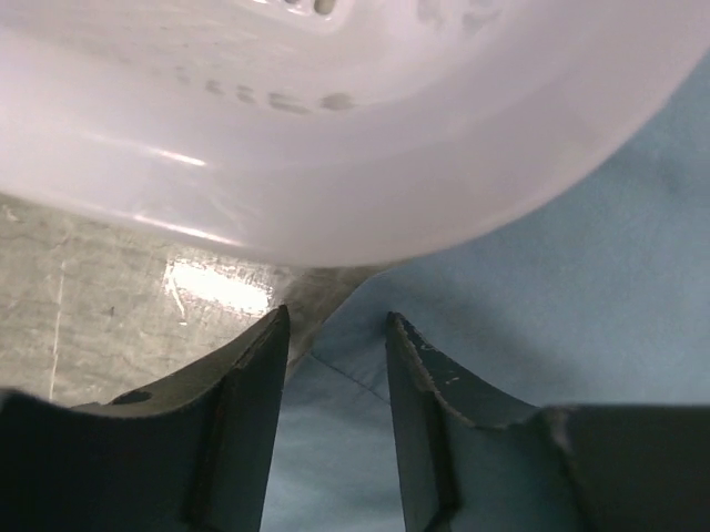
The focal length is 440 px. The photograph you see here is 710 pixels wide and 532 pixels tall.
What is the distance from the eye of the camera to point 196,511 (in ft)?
0.234

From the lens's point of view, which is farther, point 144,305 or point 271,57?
point 144,305

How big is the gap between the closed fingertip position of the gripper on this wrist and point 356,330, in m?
0.010

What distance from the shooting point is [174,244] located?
14.8cm

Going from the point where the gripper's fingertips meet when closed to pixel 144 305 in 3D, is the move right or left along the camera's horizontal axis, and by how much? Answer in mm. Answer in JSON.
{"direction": "left", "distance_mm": 68}

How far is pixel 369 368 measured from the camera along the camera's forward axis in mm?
158

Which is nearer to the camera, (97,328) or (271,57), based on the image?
(271,57)

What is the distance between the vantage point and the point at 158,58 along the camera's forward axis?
0.438 ft

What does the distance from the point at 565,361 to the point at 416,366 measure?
88 millimetres

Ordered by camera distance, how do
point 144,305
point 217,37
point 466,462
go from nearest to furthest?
1. point 466,462
2. point 217,37
3. point 144,305

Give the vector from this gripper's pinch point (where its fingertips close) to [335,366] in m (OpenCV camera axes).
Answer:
(-0.001, 0.018, 0.009)

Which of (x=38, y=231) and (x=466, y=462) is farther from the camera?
(x=38, y=231)

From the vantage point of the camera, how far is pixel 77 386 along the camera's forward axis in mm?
162

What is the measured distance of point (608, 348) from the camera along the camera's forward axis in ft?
0.506

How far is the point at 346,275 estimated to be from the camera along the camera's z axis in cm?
15.0

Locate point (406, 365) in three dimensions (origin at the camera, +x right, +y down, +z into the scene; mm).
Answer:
(12, 22, 98)

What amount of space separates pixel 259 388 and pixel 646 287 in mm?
134

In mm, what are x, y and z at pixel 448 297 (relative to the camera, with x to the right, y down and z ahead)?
(33, 10, 151)

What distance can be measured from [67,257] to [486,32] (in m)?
0.156

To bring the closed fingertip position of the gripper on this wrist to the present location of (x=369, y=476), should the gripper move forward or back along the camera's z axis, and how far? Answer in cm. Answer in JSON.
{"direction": "forward", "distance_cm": 2.0}

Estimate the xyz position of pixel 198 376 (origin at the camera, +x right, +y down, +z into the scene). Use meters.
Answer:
(-0.032, 0.022, 0.088)

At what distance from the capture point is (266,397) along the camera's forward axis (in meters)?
0.113

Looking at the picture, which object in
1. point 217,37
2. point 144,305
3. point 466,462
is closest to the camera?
point 466,462

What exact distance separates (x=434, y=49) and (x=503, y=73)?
2.2 centimetres

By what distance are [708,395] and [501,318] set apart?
8.4cm

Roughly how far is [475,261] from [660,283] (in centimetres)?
6.5

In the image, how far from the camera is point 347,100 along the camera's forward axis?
13.5 cm
